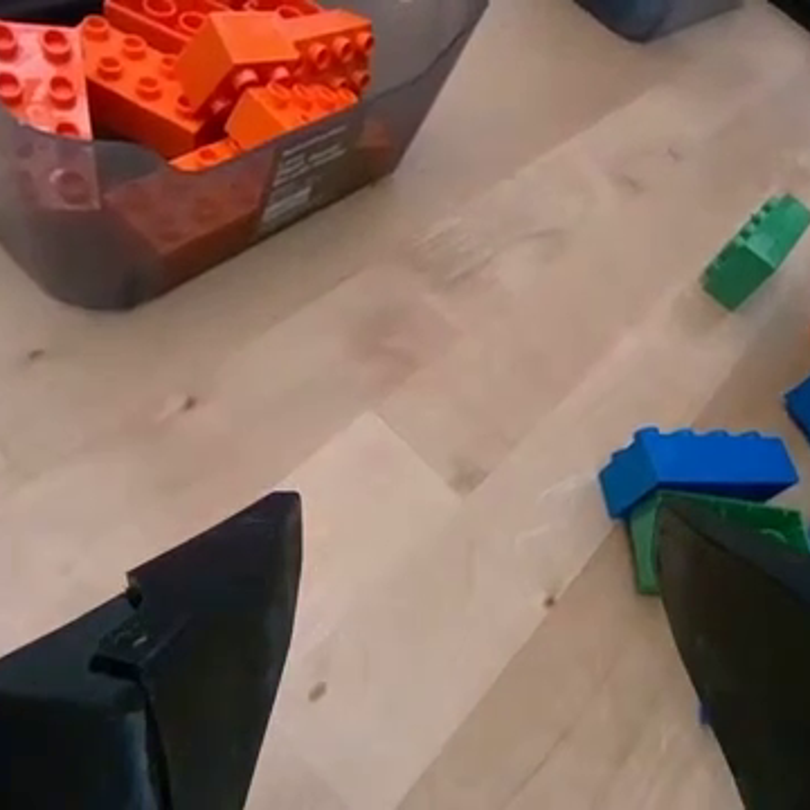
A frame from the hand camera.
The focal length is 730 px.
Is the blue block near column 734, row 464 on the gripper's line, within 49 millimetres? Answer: No.
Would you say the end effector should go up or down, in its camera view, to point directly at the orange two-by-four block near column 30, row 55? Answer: Up.
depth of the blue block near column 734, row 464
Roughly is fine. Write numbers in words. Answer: Two hundred sixty-nine millimetres.
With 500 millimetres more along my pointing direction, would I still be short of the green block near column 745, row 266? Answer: No.
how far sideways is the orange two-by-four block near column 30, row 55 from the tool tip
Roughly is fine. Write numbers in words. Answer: Left one hundred forty-seven millimetres.
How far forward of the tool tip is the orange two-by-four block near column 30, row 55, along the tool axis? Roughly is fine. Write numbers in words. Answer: One hundred eighty-eight millimetres.
